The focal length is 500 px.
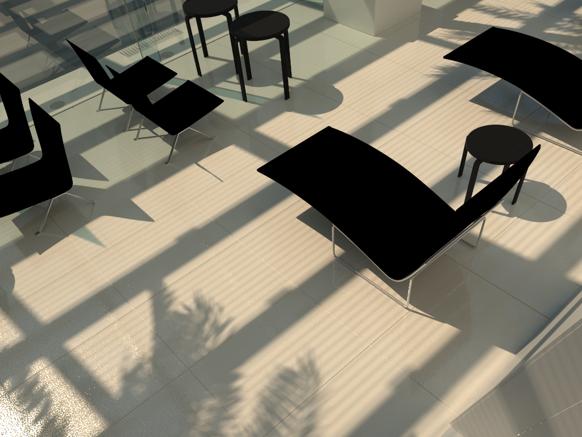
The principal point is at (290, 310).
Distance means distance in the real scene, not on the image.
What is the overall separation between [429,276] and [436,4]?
5324 mm

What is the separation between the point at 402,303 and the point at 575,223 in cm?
181

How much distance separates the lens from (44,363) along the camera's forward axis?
12.9 feet

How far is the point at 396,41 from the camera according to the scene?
21.9 feet

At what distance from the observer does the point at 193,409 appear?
357 cm

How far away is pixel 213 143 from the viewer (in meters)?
5.58

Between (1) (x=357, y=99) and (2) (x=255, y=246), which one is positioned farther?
(1) (x=357, y=99)

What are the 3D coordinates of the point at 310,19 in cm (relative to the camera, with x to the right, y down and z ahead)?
(28, -431, 733)

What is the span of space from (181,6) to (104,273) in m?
4.24

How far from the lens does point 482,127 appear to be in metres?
4.48

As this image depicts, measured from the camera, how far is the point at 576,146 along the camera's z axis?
5.01 m

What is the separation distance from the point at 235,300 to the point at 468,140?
249 centimetres

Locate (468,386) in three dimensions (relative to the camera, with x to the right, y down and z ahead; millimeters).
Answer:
(1250, 531, 3500)

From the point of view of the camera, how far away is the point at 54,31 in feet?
18.8

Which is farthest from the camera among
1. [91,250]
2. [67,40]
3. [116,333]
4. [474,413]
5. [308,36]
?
[308,36]

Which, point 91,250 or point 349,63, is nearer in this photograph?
point 91,250

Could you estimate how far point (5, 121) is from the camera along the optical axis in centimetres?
592

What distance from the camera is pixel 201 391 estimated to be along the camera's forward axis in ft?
12.0

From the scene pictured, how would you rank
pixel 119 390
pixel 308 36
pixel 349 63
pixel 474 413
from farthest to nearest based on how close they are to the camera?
1. pixel 308 36
2. pixel 349 63
3. pixel 119 390
4. pixel 474 413

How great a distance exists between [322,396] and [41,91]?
5214 mm

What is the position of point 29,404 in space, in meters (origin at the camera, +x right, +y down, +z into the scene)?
(-1.96, 0.70, 3.71)

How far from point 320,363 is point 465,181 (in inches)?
98.1

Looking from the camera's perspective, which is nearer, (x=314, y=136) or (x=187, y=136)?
(x=314, y=136)
